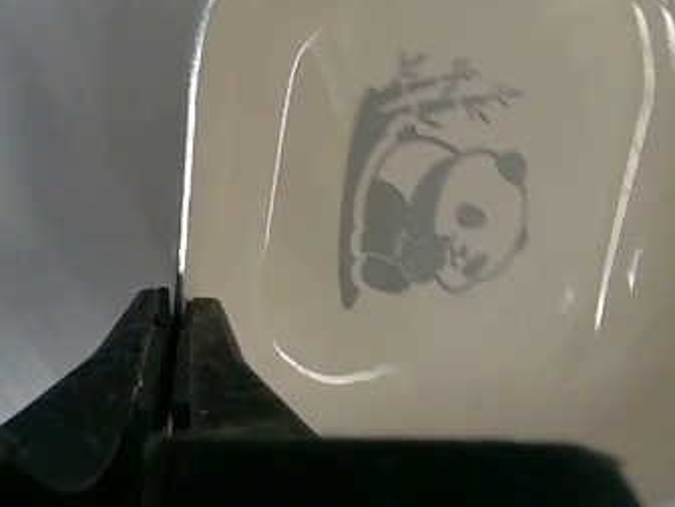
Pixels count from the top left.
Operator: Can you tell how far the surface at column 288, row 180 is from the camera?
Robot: It's about 17.4 cm away.
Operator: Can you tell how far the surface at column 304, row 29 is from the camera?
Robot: It's about 16.7 cm away.
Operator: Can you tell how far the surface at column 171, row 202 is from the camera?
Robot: It's about 17.2 cm away.
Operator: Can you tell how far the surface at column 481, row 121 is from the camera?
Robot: It's about 18.6 cm away.
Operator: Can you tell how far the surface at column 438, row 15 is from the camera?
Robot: It's about 17.6 cm away.
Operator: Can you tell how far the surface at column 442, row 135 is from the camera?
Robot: It's about 18.3 cm away.
